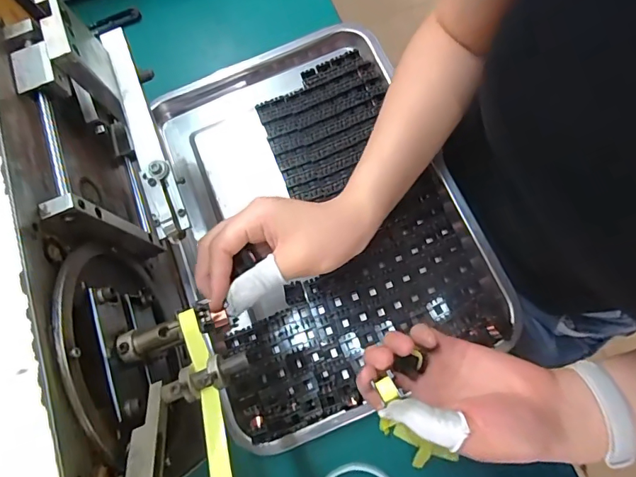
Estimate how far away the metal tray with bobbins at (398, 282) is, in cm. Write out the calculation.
Edges: (215, 72), (369, 414)
Physical span ≈ 40.0 cm
Apparent span = √((369 − 215)² + (414 − 72)²) = 375 px
Focal length ≈ 440 px
Distance from the camera = focal length × physical span ÷ apparent span = 440 × 40.0 ÷ 375 = 46.9 cm
